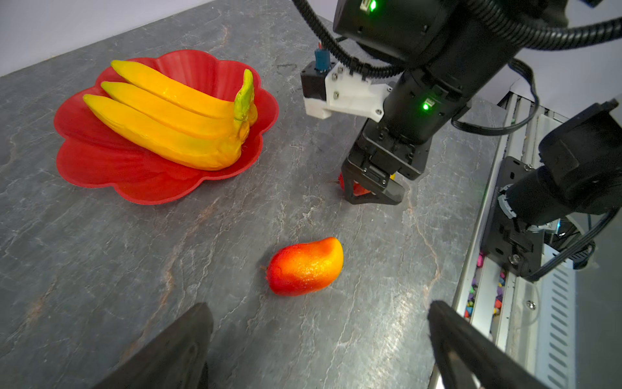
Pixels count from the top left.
Operator: In a straight line, how far is the red scalloped fruit bowl at column 100, row 159 from the fingertips?
Robot: 0.310 m
